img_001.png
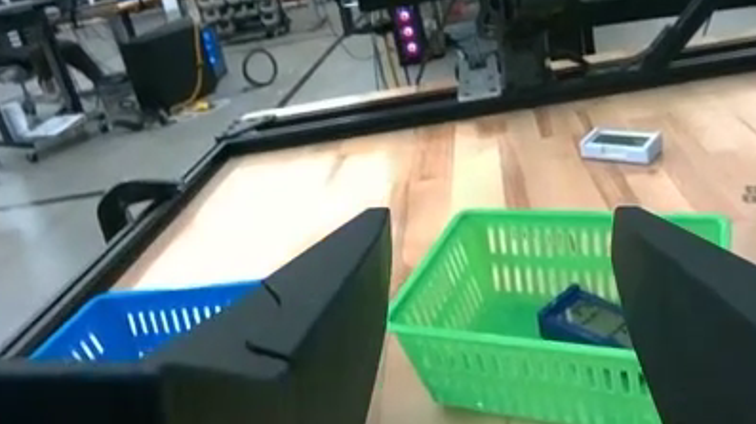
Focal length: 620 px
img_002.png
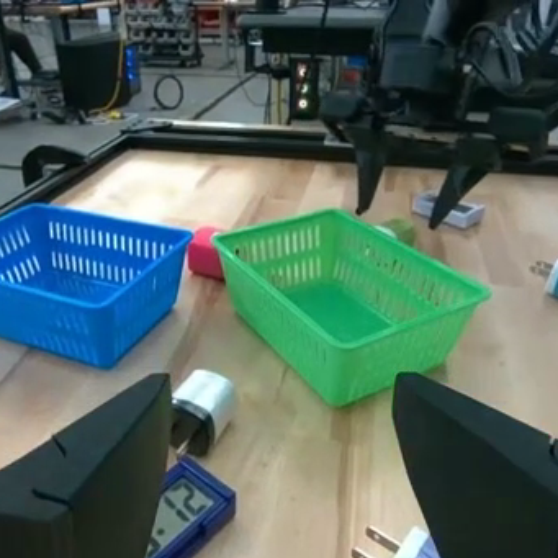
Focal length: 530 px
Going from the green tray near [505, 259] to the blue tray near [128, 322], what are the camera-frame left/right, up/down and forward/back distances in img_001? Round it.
Left 0.22 meters, down 0.03 meters and back 0.02 meters
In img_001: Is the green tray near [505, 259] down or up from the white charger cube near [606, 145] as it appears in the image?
Down
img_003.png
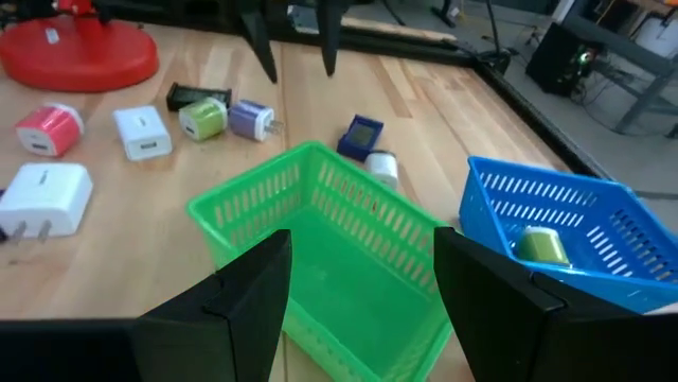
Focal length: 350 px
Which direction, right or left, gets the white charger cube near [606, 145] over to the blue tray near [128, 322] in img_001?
Left
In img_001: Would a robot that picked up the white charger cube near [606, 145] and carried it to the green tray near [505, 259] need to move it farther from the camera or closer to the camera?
Closer
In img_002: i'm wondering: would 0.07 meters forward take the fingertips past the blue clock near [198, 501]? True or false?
False
